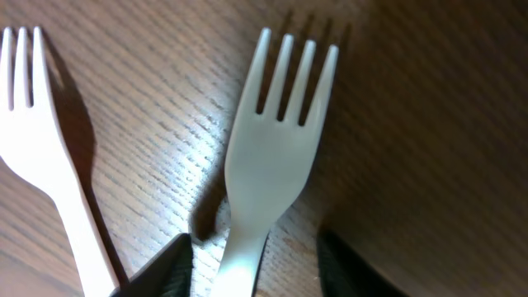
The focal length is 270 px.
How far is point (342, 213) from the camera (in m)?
0.090
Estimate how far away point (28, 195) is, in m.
0.107
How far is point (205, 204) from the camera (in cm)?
9.6
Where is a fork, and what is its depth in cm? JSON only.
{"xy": [272, 148], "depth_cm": 8.2}
